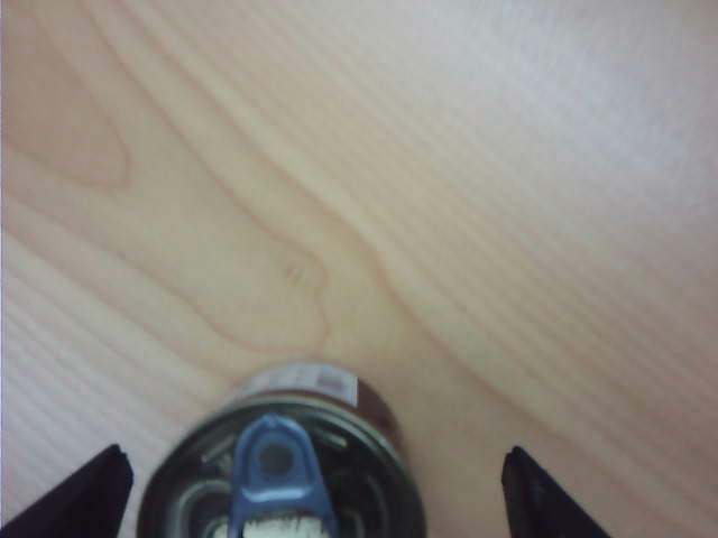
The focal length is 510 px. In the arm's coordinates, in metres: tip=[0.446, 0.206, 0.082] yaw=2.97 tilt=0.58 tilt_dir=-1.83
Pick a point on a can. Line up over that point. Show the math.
Can: at (300, 454)
Going straight down, the gripper lands at: (317, 465)
Error right in the picture ≈ -0.003 m
Error up in the picture ≈ 0.002 m
Picture right, in the arm's axes = (cos(yaw), sin(yaw)) = (cos(2.97), sin(2.97)) = (-0.985, 0.171)
Picture up, in the arm's axes = (-sin(yaw), cos(yaw)) = (-0.171, -0.985)
Move = error right × picture right + error up × picture up = -0.003 × (-0.985, 0.171) + 0.002 × (-0.171, -0.985) = (0.003, -0.002) m
Target = tip + move = (0.446, 0.206) + (0.003, -0.002) = (0.449, 0.204) m
Distance to move = √(0.003² + (-0.002)²) = 0.004 m
Lined up before the move (within 0.02 m)? 0.004 < 0.02, so yes
